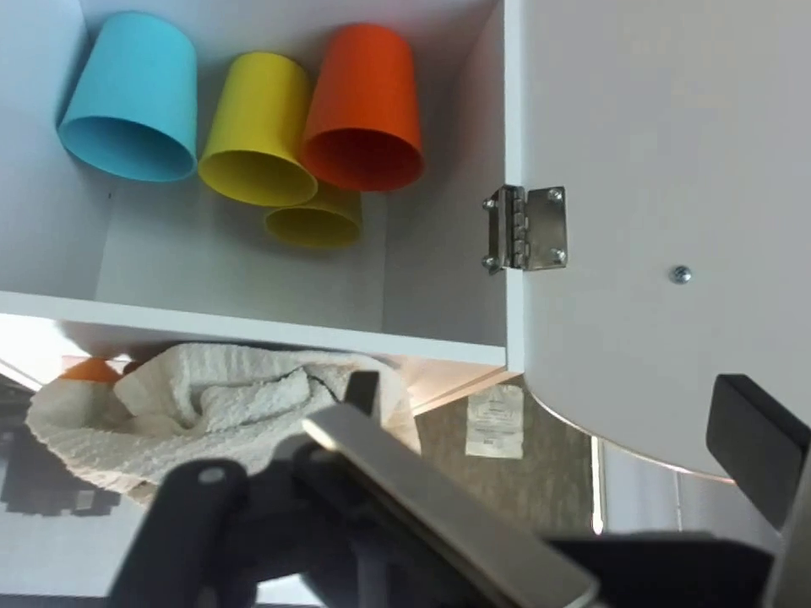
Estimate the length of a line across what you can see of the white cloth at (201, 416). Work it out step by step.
Real size ≈ 14.7 cm
Opposite edges: (47, 445), (401, 379)
Size in pixels = sqrt((401 - 47)^2 + (445 - 379)^2) = 360 px
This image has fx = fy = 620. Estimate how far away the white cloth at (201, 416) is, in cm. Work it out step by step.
Depth = focal length * real size / size in pixels = 620 * 14.7 / 360 = 25.3 cm
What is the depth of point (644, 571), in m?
0.086
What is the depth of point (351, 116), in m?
0.356
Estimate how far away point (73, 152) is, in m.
0.369
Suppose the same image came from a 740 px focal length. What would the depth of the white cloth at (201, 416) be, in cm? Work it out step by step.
Depth = focal length * real size / size in pixels = 740 * 14.7 / 360 = 30.2 cm
